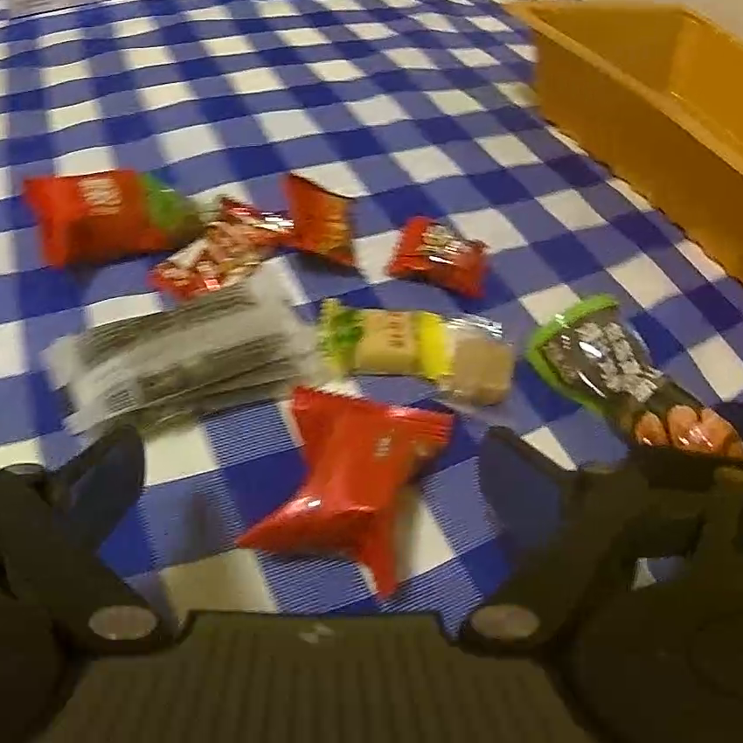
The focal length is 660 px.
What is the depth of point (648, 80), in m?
0.427
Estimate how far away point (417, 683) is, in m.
0.052
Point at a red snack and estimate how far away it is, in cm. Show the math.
Position in the image: (431, 254)
Edge pixels: (397, 244), (486, 267)
Size in pixels = sqrt((486 - 397)^2 + (267 - 244)^2) = 92 px
Real size ≈ 3.8 cm
Distance = focal length * real size / size in pixels = 660 * 3.8 / 92 = 27.3 cm
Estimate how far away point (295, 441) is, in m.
0.210
